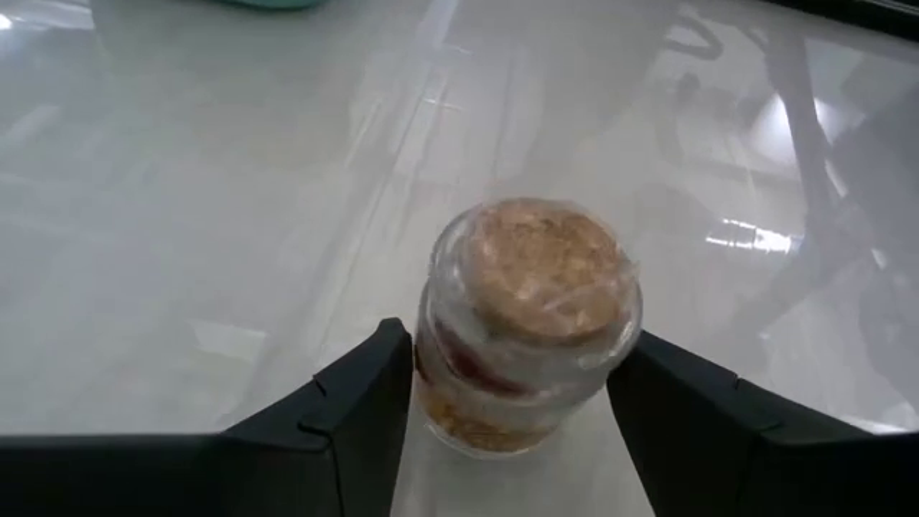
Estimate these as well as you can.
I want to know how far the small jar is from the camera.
roughly 3.1 in

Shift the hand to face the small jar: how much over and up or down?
right by 0.1 in, then up by 0.9 in

